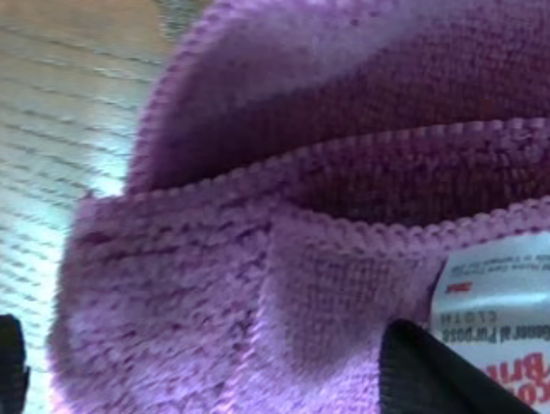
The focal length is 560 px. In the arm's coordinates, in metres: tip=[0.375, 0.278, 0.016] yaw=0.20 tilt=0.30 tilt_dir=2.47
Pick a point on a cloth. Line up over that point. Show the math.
Cloth: pixel (470, 98)
Where the gripper would land: (198, 358)
Gap right in the picture: about 0.044 m
Gap up in the picture: about 0.044 m
Picture right, in the arm's axes = (cos(yaw), sin(yaw)) = (cos(0.20), sin(0.20)) = (0.980, 0.199)
Picture up, in the arm's axes = (-sin(yaw), cos(yaw)) = (-0.199, 0.980)
Move = gap right * picture right + gap up * picture up = 0.044 * (0.980, 0.199) + 0.044 * (-0.199, 0.980) = (0.034, 0.052) m
New position = tip + move = (0.375, 0.278) + (0.034, 0.052) = (0.409, 0.330) m
Length of the move = sqrt(0.034^2 + 0.052^2) = 0.062 m
Lined up before the move (within 0.02 m)? 0.062 >= 0.02, so no
